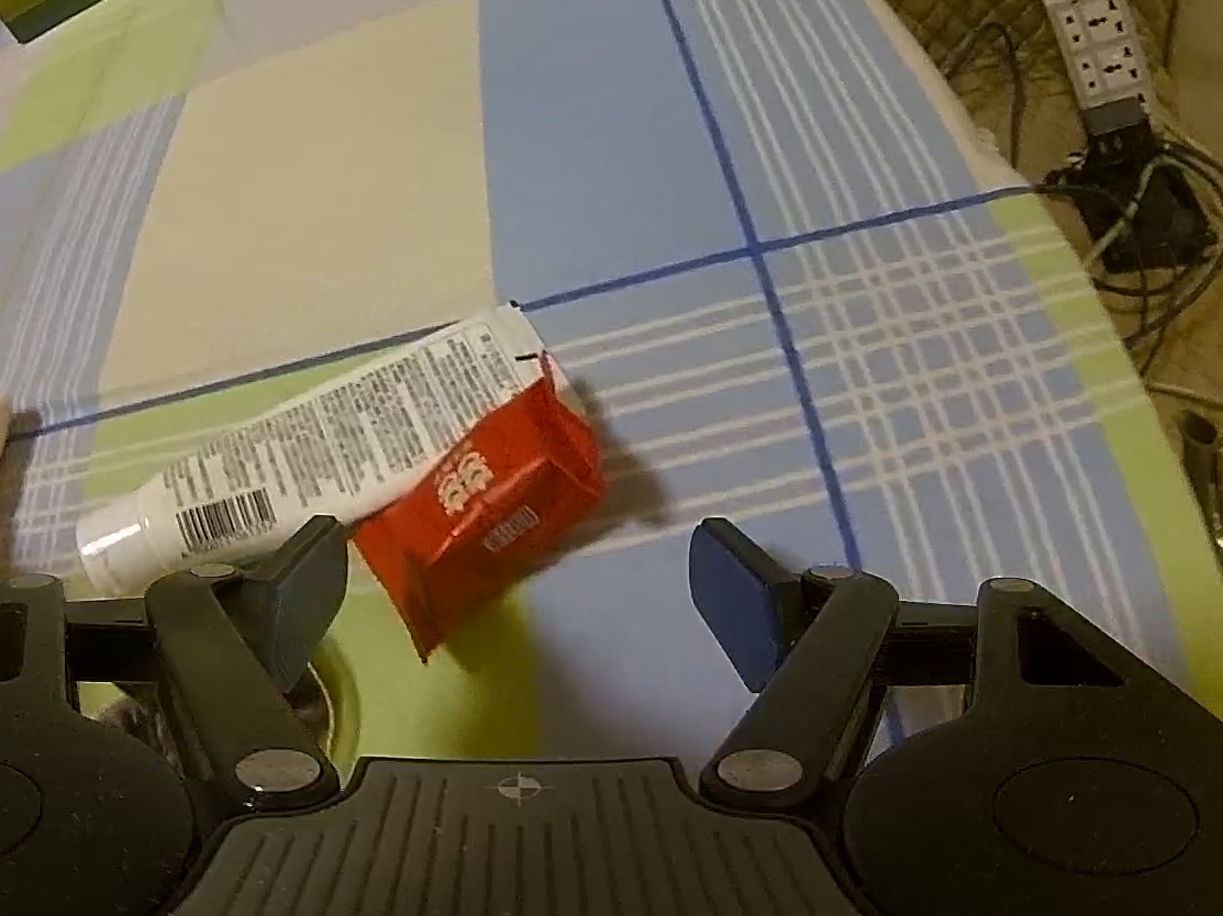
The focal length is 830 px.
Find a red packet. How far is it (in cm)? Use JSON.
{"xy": [482, 501], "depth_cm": 17.0}
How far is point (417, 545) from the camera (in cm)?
17.5
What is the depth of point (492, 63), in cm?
29.7
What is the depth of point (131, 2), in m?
0.44
